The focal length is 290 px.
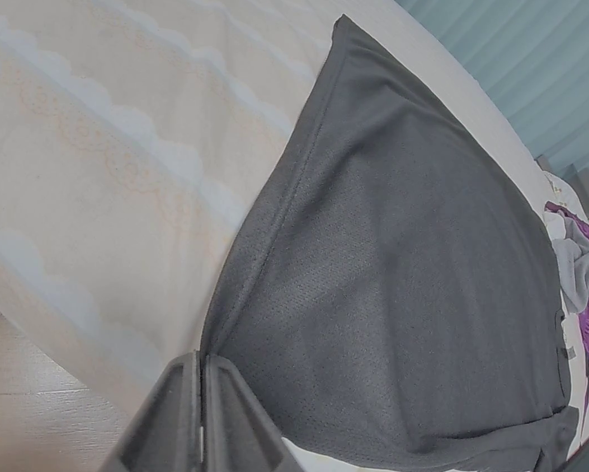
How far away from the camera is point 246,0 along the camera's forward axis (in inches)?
9.22

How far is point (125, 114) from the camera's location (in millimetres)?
111

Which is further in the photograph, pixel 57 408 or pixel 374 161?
pixel 57 408

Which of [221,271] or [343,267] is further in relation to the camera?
[343,267]

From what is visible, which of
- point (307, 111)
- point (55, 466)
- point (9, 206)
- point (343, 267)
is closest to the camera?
point (9, 206)

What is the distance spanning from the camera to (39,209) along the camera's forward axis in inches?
3.20

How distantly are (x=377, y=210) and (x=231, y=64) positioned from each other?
13.3 cm

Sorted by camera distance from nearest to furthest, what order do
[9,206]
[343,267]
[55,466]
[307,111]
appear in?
1. [9,206]
2. [343,267]
3. [307,111]
4. [55,466]

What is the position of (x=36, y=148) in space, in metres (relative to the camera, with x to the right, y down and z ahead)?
(-0.103, -0.035, 0.083)

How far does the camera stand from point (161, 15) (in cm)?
15.4

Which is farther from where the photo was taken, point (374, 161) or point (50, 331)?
point (374, 161)

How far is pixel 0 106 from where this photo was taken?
7.6cm

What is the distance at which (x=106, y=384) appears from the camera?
0.10 m

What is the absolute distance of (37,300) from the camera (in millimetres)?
81

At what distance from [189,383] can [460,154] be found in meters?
0.37

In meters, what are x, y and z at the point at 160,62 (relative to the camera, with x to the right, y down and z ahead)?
(-0.071, -0.099, 0.135)

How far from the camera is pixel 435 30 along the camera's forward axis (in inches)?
49.05

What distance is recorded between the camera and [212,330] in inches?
4.10

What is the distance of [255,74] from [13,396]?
0.55m

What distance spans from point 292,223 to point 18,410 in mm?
512

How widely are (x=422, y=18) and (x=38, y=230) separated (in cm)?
172.6

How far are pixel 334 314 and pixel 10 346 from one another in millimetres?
499

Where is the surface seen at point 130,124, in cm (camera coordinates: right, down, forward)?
(-7.2, -5.1, 11.1)
